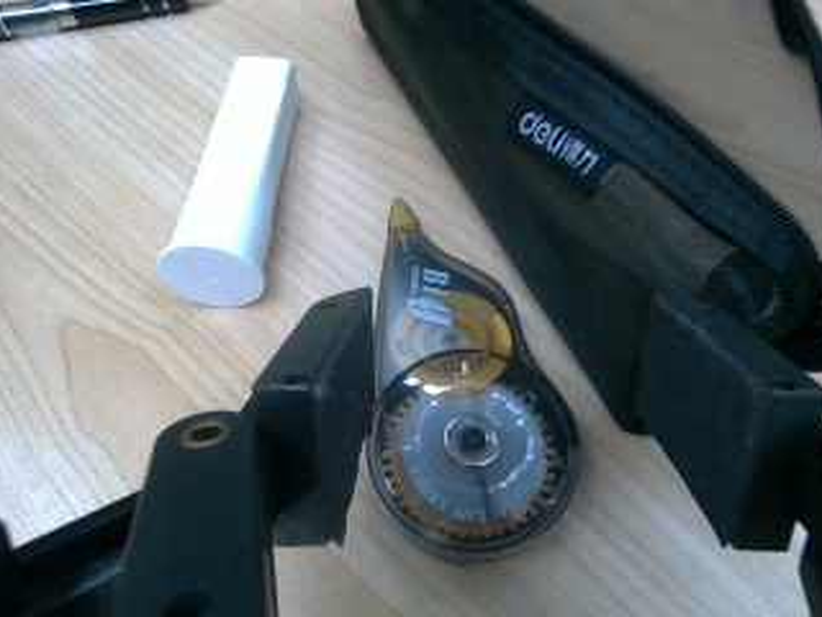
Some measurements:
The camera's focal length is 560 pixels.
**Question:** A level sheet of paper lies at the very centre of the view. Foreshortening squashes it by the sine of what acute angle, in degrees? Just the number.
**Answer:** 57

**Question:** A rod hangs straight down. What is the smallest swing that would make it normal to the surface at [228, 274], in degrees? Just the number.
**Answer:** 83

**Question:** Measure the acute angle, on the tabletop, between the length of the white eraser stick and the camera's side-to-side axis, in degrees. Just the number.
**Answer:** 89

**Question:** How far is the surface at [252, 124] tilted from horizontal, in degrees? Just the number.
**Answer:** 5

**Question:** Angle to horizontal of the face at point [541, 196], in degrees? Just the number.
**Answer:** 85

